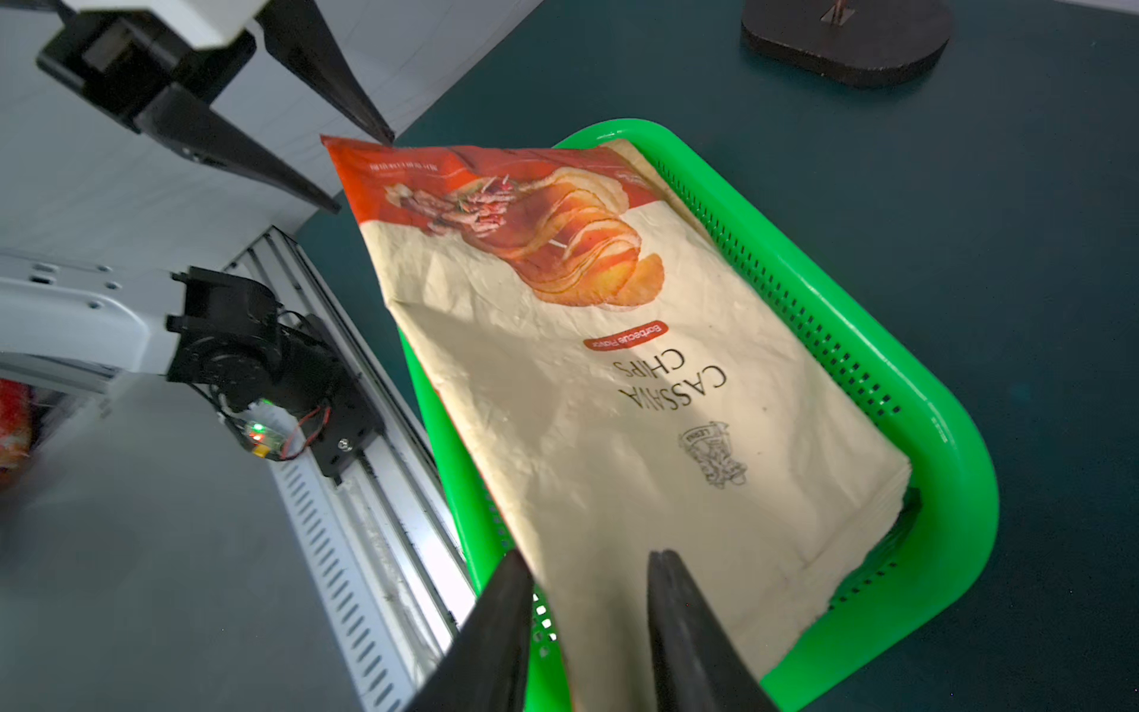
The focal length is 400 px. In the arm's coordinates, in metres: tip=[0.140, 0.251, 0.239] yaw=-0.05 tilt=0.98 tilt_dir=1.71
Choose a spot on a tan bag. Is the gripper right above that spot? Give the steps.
Tan bag: at (654, 423)
Spot straight below the gripper: (585, 574)
Offset right in the picture ≈ 0.013 m
Offset up in the picture ≈ 0.052 m
Picture right, in the arm's axes = (cos(yaw), sin(yaw)) = (cos(-0.05), sin(-0.05)) = (0.999, -0.050)
Picture up, in the arm's axes = (-sin(yaw), cos(yaw)) = (0.050, 0.999)
Move = offset right * picture right + offset up * picture up = 0.013 * (0.999, -0.050) + 0.052 * (0.050, 0.999) = (0.016, 0.051) m
Target = tip + move = (0.140, 0.251) + (0.016, 0.051) = (0.156, 0.302) m
Distance to move = sqrt(0.016^2 + 0.051^2) = 0.053 m
Lined up (within 0.02 m)? 0.053 >= 0.02, so no
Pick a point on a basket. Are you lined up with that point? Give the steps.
Basket: at (919, 569)
Spot straight below the gripper: (585, 574)
Offset right in the picture ≈ 0.125 m
Offset up in the picture ≈ 0.004 m
Picture right, in the arm's axes = (cos(yaw), sin(yaw)) = (cos(-0.05), sin(-0.05)) = (0.999, -0.050)
Picture up, in the arm's axes = (-sin(yaw), cos(yaw)) = (0.050, 0.999)
Move = offset right * picture right + offset up * picture up = 0.125 * (0.999, -0.050) + 0.004 * (0.050, 0.999) = (0.125, -0.002) m
Target = tip + move = (0.140, 0.251) + (0.125, -0.002) = (0.265, 0.249) m
Distance to move = sqrt(0.125^2 + (-0.002)^2) = 0.125 m
Lined up (within 0.02 m)? 0.125 >= 0.02, so no
